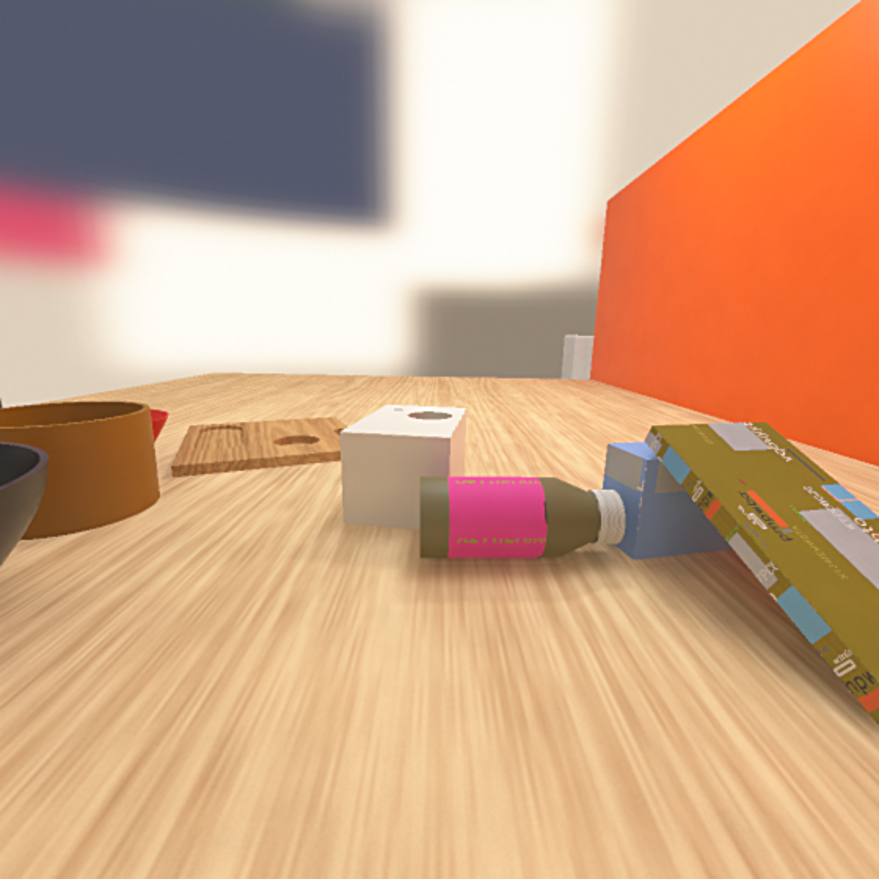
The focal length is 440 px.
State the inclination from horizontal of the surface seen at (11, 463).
~75 degrees

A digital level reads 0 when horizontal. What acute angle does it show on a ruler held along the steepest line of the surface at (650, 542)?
~90 degrees

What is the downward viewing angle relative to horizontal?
~14 degrees

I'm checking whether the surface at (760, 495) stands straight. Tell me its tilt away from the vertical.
~63 degrees

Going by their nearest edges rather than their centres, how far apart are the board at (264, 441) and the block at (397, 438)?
~5.2 centimetres

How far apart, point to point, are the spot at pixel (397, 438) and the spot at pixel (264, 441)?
~23.8 centimetres

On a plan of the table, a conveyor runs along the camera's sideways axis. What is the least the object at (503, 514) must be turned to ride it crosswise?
~87 degrees

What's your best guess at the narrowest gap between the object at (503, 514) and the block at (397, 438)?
~0.5 centimetres

